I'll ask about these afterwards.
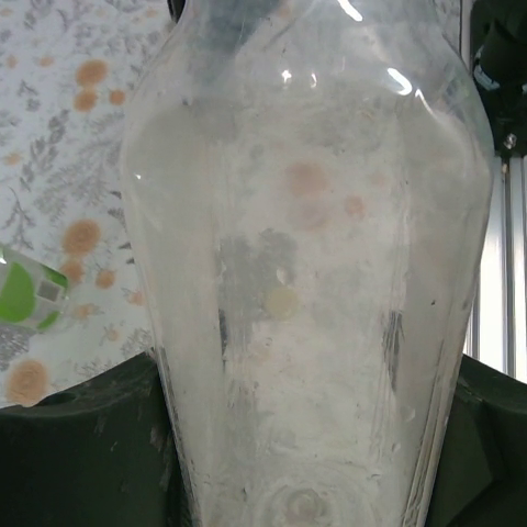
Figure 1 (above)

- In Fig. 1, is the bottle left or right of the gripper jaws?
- Left.
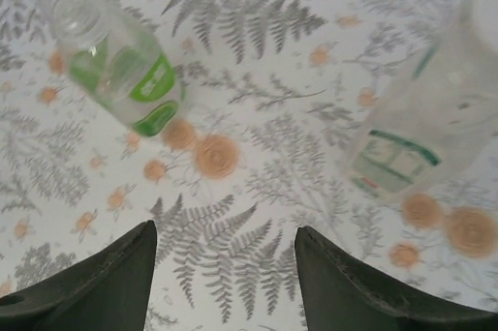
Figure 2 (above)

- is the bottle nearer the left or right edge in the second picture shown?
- Left.
